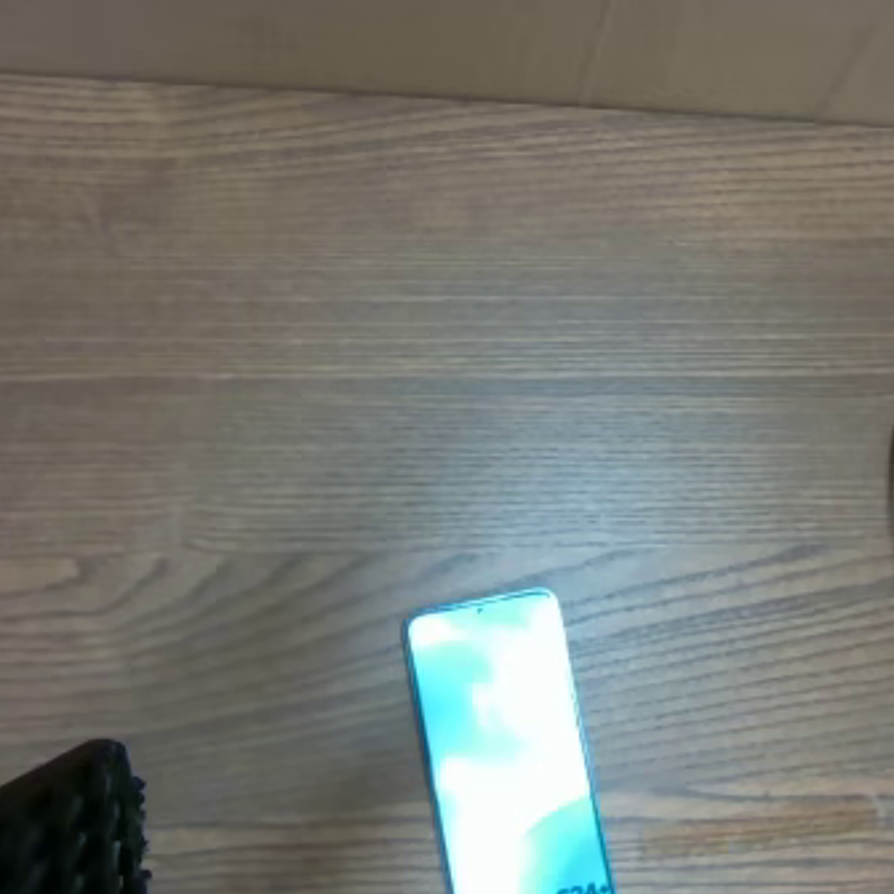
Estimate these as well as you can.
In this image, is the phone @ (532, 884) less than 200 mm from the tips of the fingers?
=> no
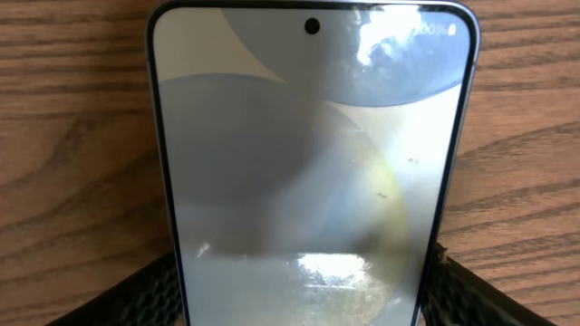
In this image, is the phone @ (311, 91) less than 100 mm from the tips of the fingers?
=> yes
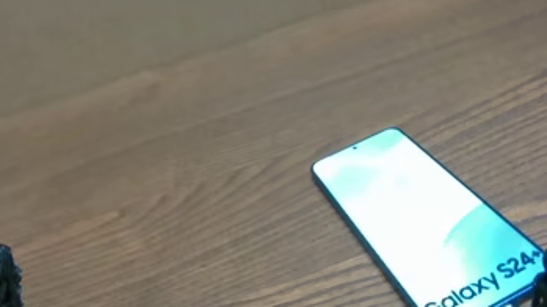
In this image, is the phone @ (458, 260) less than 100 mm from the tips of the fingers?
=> no
